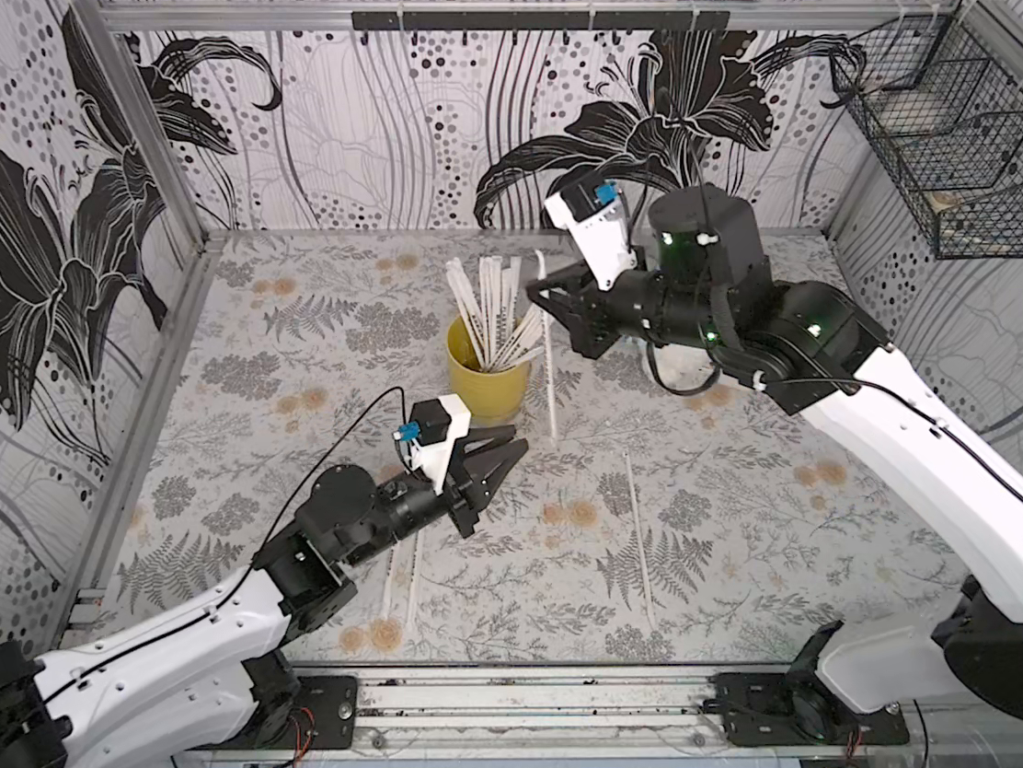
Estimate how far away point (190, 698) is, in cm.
58.5
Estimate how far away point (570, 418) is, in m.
1.00
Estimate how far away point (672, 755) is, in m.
0.73
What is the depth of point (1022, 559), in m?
0.40
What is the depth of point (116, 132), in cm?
101.8
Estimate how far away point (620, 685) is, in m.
0.78
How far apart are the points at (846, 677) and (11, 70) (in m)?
1.09
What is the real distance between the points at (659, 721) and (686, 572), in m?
0.17
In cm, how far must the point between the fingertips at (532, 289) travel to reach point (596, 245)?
11.4
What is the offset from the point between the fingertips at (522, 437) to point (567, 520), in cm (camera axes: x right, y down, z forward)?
7.2, 15.3, 20.0
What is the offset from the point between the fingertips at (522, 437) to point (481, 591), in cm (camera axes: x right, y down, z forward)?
-4.2, 22.4, 14.5
